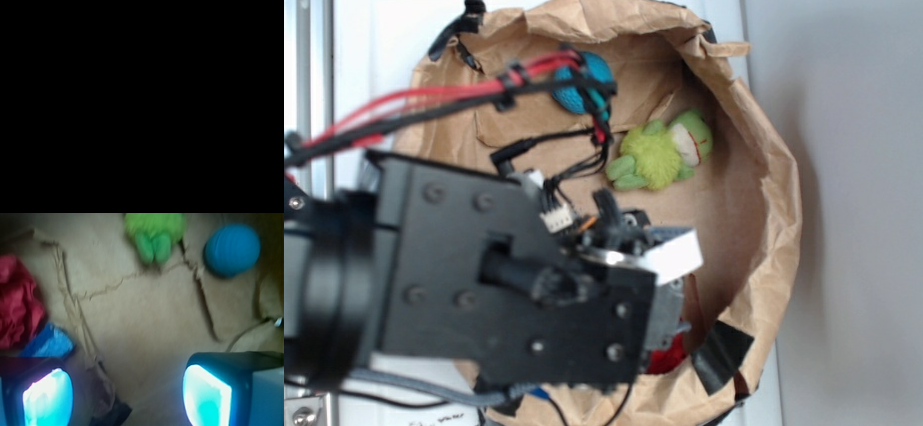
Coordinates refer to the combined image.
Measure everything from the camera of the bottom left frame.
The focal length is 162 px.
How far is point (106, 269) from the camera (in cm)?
12.9
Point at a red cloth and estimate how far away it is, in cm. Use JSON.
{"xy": [1, 306], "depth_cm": 8.4}
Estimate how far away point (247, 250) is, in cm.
11.4
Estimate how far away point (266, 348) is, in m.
0.14
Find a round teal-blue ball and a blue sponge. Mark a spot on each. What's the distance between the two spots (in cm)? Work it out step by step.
Round teal-blue ball: at (231, 249), depth ≈ 11.9 cm
Blue sponge: at (50, 342), depth ≈ 9.4 cm
Difference across the image ≈ 14.3 cm
Depth difference = 11.9 - 9.4 = 2.5 cm
Straight-line distance = sqrt(difference across the image^2 + depth difference^2) = sqrt(14.3^2 + 2.5^2) = 14.5 cm
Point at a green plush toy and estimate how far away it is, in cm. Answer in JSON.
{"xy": [155, 223], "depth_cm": 10.8}
